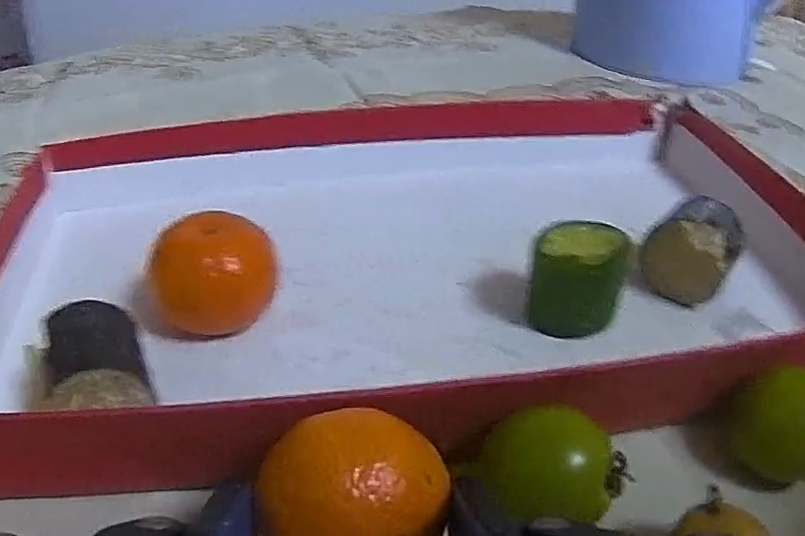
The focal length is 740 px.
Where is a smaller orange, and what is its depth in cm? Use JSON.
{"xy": [213, 263], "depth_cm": 22.7}
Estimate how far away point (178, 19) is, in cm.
114.2
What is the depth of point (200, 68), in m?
0.512
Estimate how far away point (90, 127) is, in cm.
42.0
